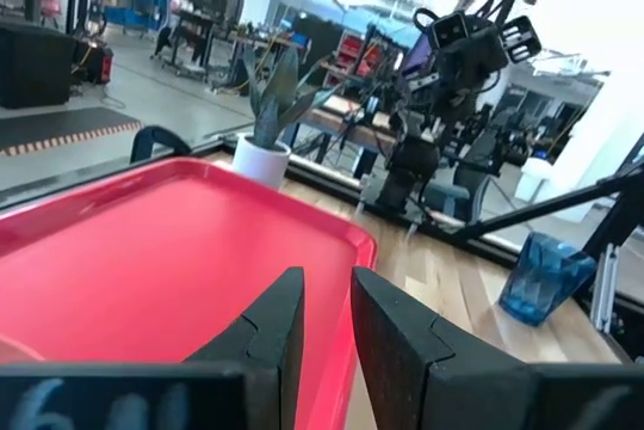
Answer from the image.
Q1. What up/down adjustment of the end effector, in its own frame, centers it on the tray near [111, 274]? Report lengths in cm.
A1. Move 12.1 cm down.

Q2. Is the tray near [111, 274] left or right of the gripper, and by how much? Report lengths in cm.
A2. Roughly 18.8 cm left for the tray near [111, 274].

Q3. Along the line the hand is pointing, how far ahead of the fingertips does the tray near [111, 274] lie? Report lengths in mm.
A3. 232 mm.

